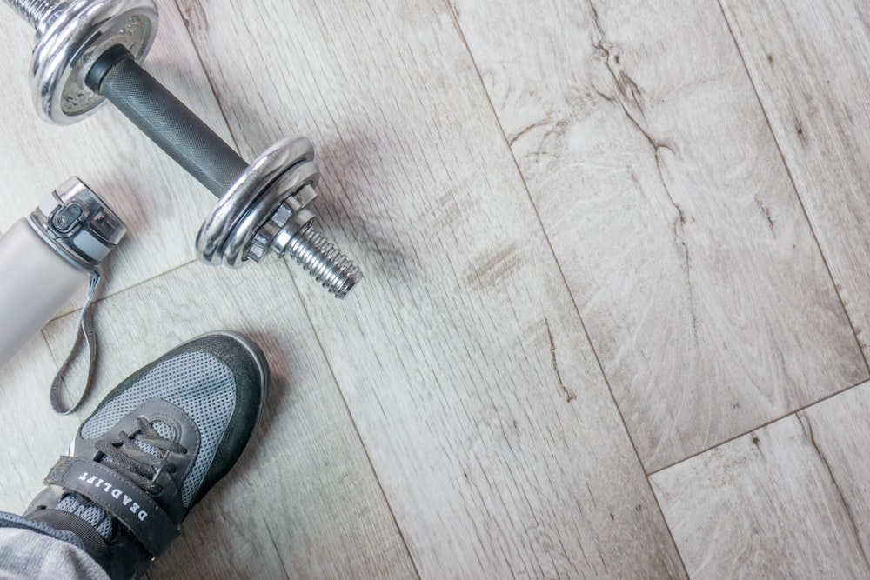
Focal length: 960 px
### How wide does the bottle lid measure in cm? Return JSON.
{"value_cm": 5.9}

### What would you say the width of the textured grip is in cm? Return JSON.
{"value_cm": 3.0}

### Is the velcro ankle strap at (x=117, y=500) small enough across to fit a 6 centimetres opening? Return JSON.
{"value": true}

